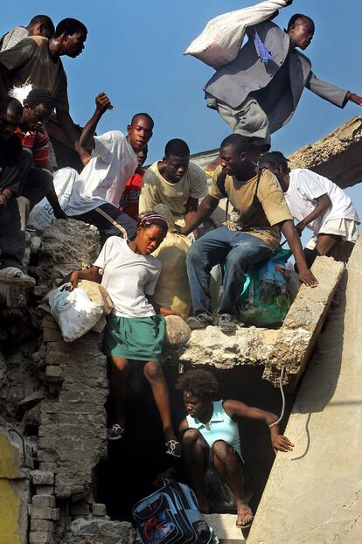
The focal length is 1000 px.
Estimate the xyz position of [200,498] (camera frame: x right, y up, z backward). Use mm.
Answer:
(161, -1854, -8172)

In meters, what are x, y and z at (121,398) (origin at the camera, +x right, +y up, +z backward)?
(-0.49, -1.05, -8.25)

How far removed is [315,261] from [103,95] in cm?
258

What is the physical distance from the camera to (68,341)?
8.13m

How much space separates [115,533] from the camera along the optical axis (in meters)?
7.62

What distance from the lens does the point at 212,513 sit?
26.8 ft

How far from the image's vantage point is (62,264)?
8.87 metres

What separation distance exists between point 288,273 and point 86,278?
190cm

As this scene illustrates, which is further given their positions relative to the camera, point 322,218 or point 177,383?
point 322,218

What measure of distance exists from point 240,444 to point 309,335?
1.31 m

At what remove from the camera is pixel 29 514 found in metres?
7.50

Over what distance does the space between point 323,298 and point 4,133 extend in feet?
9.90

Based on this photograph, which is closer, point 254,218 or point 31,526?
point 31,526

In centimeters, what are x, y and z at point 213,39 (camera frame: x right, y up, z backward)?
(36, 254, -1091)

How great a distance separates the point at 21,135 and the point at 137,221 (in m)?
1.33

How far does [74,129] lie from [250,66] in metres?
2.20

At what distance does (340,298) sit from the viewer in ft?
30.4

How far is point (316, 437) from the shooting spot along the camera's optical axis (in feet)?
27.4

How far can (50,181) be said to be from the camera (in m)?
8.59

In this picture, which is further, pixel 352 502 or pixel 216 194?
pixel 216 194

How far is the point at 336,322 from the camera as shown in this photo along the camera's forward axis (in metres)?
9.15
